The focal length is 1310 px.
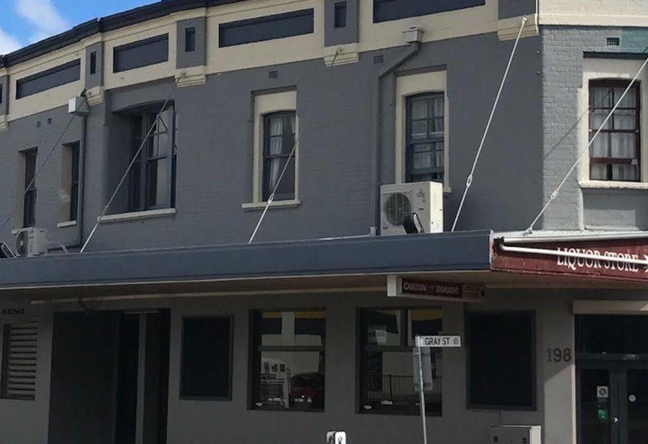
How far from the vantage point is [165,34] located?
929 inches

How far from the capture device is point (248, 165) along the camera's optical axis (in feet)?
72.3

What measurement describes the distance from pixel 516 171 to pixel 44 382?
10.8 metres

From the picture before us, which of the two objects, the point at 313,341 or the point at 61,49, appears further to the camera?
the point at 61,49

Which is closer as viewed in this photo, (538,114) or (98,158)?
(538,114)

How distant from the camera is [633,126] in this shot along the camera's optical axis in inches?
747

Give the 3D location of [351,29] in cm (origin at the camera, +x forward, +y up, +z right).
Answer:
(2082, 307, 45)

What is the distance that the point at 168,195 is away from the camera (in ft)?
77.8

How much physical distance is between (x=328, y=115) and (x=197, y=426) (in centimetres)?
562

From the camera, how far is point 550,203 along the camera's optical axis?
18.5 metres

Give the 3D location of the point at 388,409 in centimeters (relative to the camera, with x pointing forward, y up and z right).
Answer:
(1980, -284, 98)

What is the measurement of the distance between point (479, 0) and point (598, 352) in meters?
5.52

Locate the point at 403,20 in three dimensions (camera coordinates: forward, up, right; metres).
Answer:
(20.30, 3.14, 1.23)

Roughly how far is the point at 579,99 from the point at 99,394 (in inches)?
465

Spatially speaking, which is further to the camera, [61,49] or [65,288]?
[61,49]

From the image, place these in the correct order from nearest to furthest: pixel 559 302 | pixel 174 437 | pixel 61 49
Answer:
pixel 559 302 → pixel 174 437 → pixel 61 49

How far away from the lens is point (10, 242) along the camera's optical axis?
27272 millimetres

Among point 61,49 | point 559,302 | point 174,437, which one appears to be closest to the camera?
point 559,302

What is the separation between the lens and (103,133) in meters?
24.7

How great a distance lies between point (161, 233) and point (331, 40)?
4913 mm

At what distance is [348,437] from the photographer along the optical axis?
2011 centimetres

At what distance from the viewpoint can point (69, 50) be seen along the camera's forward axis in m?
26.0

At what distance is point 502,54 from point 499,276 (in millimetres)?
3729
